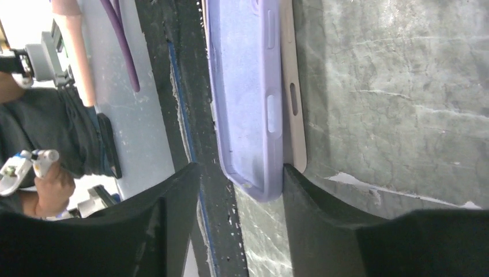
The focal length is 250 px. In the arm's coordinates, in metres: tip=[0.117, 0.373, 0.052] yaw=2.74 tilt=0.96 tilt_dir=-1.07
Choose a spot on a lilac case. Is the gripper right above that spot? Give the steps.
Lilac case: at (243, 20)
Spot straight below the gripper: (261, 160)
Gap right in the image: about -0.027 m
Gap up in the image: about 0.084 m
Image right, in the arm's axes = (cos(yaw), sin(yaw)) = (cos(2.74), sin(2.74)) = (-0.920, 0.391)
Image up, in the arm's axes = (-sin(yaw), cos(yaw)) = (-0.391, -0.920)
Move = gap right * image right + gap up * image up = -0.027 * (-0.920, 0.391) + 0.084 * (-0.391, -0.920) = (-0.008, -0.088) m
New position = tip + move = (0.117, 0.373) + (-0.008, -0.088) = (0.109, 0.285) m
Length of the move = sqrt((-0.008)^2 + (-0.088)^2) = 0.088 m
Lined up (within 0.02 m)? 0.088 >= 0.02, so no
